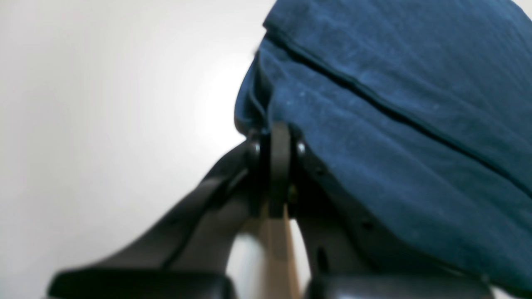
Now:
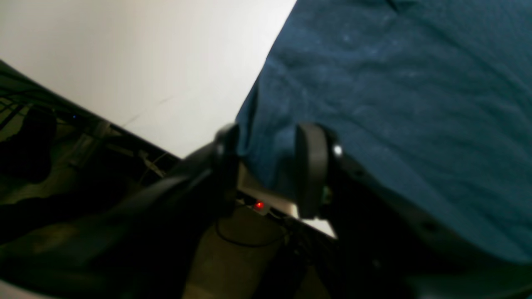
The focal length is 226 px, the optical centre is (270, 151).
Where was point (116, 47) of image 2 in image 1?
out of view
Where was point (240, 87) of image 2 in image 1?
out of view
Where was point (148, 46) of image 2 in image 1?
out of view
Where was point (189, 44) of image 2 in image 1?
out of view
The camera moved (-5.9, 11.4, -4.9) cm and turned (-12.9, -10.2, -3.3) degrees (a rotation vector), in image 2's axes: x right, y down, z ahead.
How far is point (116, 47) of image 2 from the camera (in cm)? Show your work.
Same point in image 1: out of view, so can't triangulate
Depth by eye ~ 15.5 cm
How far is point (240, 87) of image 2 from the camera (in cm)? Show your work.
Same point in image 1: out of view, so can't triangulate
Depth by eye ~ 15.3 cm
